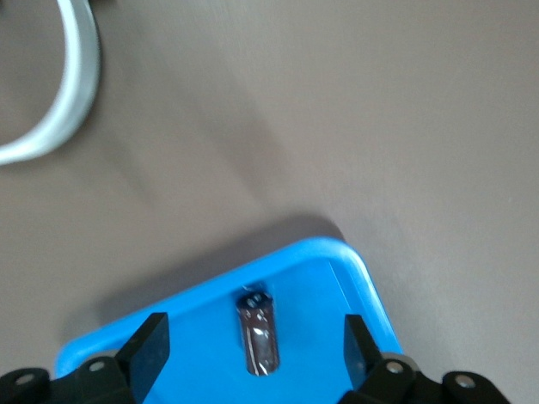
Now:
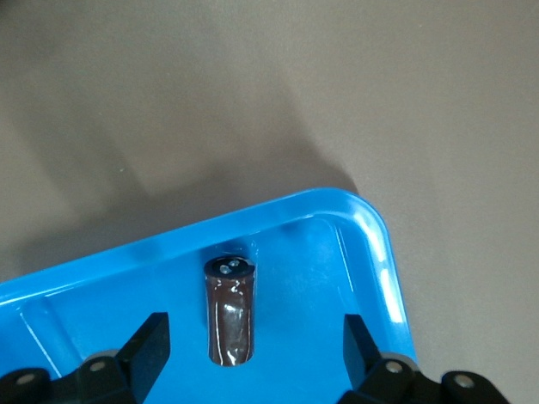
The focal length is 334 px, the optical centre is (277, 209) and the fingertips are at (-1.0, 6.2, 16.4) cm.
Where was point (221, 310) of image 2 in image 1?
[252, 333]
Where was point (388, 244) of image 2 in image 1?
[367, 271]
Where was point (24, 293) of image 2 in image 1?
[105, 338]
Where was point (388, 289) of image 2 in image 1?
[372, 304]
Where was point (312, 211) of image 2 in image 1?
[308, 254]
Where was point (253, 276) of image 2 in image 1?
[272, 305]
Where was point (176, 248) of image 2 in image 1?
[213, 292]
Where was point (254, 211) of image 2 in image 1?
[267, 261]
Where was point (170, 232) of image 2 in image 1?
[207, 281]
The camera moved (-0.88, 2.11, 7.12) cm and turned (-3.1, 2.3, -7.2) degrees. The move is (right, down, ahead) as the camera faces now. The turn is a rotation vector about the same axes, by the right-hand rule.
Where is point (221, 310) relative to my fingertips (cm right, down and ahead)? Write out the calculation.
Same point in image 1: (252, 333)
Lens distortion: small
Without the rotation = (252, 333) rotated by (3.1, -2.3, 7.2) degrees = (225, 309)
Parallax in x = 225 - 221 = 4 px, too small to triangulate
Estimated depth: about 18.8 cm
Right of the camera = (x - centre x) * depth / focal length = (221 - 277) * 18.8 / 334 = -3.2 cm
Down from the camera = (y - centre y) * depth / focal length = (310 - 209) * 18.8 / 334 = 5.7 cm
Offset = (right, down, depth) - fingertips = (-3.2, 5.7, 18.8) - (-1.0, 6.2, 16.4) = (-2.2, -0.5, 2.4) cm
Between the fingers? no
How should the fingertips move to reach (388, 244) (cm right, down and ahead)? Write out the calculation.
Same point in image 1: (367, 271)
Lens distortion: small
Without the rotation = (367, 271) rotated by (3.1, -2.3, 7.2) degrees = (345, 262)
Parallax in x = 345 - 388 = -43 px
Pixels from centre = 345 - 277 = 68 px
Depth = (focal length * move right - pixels from centre * move ahead) / parallax = (334 * (-0.88) - 68 * 7.12) / (-43) = (-293.92 - 484.16) / (-43) = -778.08 / (-43) = 18.1 cm
Right of the camera = (x - centre x) * depth / focal length = (388 - 277) * 18.1 / 334 = 6.0 cm
Down from the camera = (y - centre y) * depth / focal length = (244 - 209) * 18.1 / 334 = 1.9 cm
Offset = (right, down, depth) - fingertips = (6.0, 1.9, 18.1) - (-1.0, 6.2, 16.4) = (7.0, -4.3, 1.7) cm
Between the fingers? no
